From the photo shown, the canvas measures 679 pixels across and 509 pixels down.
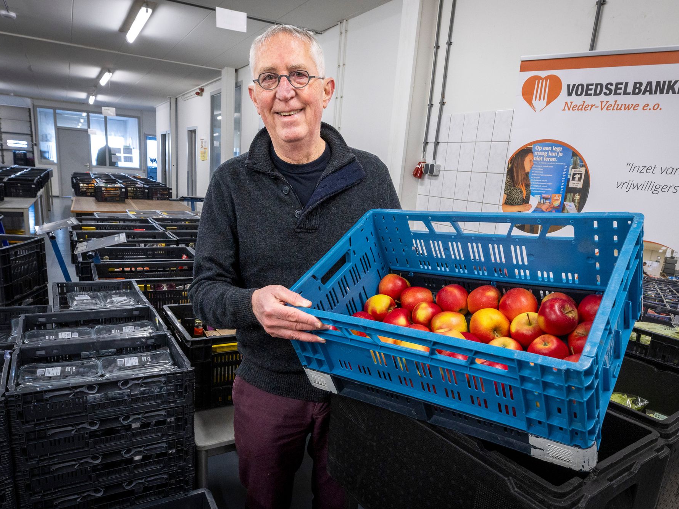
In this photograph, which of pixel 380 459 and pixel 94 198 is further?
pixel 94 198

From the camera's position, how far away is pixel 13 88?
13.1 m

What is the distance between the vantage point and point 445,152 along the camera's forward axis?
3.77m

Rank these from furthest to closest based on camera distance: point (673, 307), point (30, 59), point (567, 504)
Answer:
point (30, 59), point (673, 307), point (567, 504)

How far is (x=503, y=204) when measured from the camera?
2.59 m

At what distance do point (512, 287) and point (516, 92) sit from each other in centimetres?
254

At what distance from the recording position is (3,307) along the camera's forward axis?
7.21 ft

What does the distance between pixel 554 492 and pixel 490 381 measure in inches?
6.4

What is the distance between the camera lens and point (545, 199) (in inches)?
93.4

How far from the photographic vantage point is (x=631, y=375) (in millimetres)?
1240

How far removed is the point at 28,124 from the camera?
55.3 feet

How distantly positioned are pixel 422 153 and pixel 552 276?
316 cm

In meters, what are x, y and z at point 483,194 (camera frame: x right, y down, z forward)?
(1.10, -0.46, 3.39)

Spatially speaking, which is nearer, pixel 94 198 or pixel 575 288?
pixel 575 288

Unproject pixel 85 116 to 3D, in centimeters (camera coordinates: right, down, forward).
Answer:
(-945, -515, 1698)

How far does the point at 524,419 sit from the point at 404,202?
3.61 m

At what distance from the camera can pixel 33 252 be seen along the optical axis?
9.24 ft

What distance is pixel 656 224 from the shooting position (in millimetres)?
1929

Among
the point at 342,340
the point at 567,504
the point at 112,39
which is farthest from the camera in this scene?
the point at 112,39

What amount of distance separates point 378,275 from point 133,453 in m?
1.01

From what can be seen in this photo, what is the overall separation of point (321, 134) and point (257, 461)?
1.04 metres

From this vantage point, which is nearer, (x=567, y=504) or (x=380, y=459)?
(x=567, y=504)

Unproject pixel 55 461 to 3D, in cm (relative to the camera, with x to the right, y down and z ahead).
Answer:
(-87, 63, 139)
